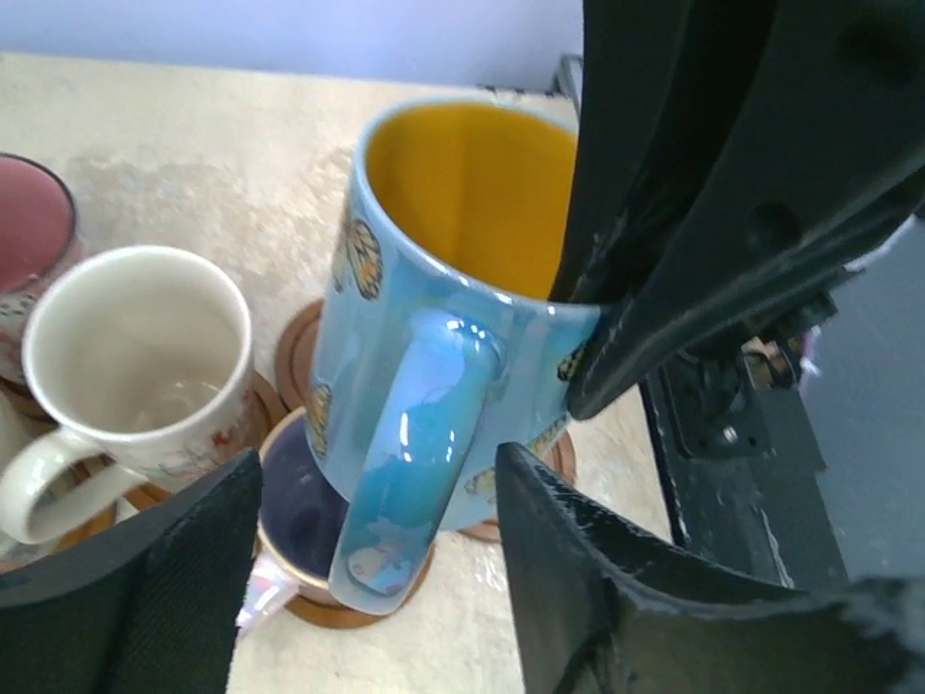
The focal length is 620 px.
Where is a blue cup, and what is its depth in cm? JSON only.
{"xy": [445, 354], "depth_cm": 12.9}
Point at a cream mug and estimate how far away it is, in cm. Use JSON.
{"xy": [139, 326], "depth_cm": 32.1}
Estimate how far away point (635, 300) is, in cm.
12.0
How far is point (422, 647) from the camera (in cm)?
36.5
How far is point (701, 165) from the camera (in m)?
0.103
